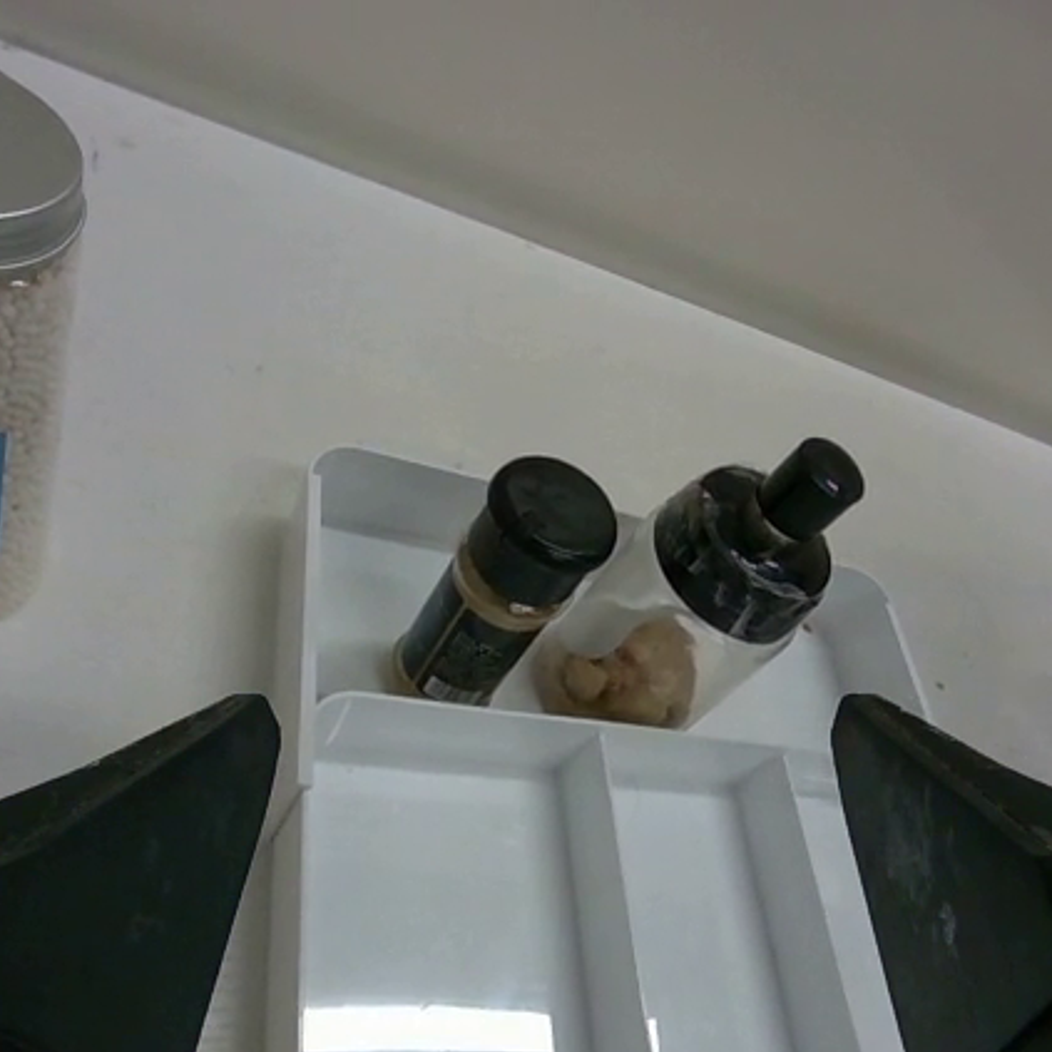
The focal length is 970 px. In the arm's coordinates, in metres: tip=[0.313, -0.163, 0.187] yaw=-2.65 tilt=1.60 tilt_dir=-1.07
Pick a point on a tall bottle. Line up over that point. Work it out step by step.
Tall bottle: at (717, 578)
Spot straight below the gripper: (296, 1004)
Gap right in the picture ≈ 0.087 m
Gap up in the picture ≈ 0.121 m
Picture right, in the arm's axes = (cos(yaw), sin(yaw)) = (cos(-2.65), sin(-2.65)) = (-0.882, -0.472)
Picture up, in the arm's axes = (-sin(yaw), cos(yaw)) = (0.472, -0.882)
Move = gap right × picture right + gap up × picture up = 0.087 × (-0.882, -0.472) + 0.121 × (0.472, -0.882) = (-0.020, -0.148) m
New position = tip + move = (0.313, -0.163) + (-0.020, -0.148) = (0.293, -0.311) m
Length of the move = √((-0.020)² + (-0.148)²) = 0.149 m
Lined up before moving (within 0.02 m)? 0.149 ≥ 0.02, so no
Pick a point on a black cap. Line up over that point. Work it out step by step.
Black cap: at (540, 533)
Spot straight below the gripper: (296, 1004)
Gap right in the picture ≈ 0.026 m
Gap up in the picture ≈ 0.110 m
Picture right, in the arm's axes = (cos(yaw), sin(yaw)) = (cos(-2.65), sin(-2.65)) = (-0.882, -0.472)
Picture up, in the arm's axes = (-sin(yaw), cos(yaw)) = (0.472, -0.882)
Move = gap right × picture right + gap up × picture up = 0.026 × (-0.882, -0.472) + 0.110 × (0.472, -0.882) = (0.029, -0.109) m
New position = tip + move = (0.313, -0.163) + (0.029, -0.109) = (0.342, -0.272) m
Length of the move = √(0.029² + (-0.109)²) = 0.113 m
Lined up before moving (within 0.02 m)? 0.113 ≥ 0.02, so no
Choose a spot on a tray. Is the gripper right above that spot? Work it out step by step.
Tray: at (575, 946)
Spot straight below the gripper: (296, 1004)
Gap right in the picture ≈ 0.093 m
Gap up in the picture ≈ 0.042 m
Picture right, in the arm's axes = (cos(yaw), sin(yaw)) = (cos(-2.65), sin(-2.65)) = (-0.882, -0.472)
Picture up, in the arm's axes = (-sin(yaw), cos(yaw)) = (0.472, -0.882)
Move = gap right × picture right + gap up × picture up = 0.093 × (-0.882, -0.472) + 0.042 × (0.472, -0.882) = (-0.062, -0.081) m
New position = tip + move = (0.313, -0.163) + (-0.062, -0.081) = (0.251, -0.244) m
Length of the move = √((-0.062)² + (-0.081)²) = 0.102 m
Lined up (within 0.02 m)? 0.102 ≥ 0.02, so no
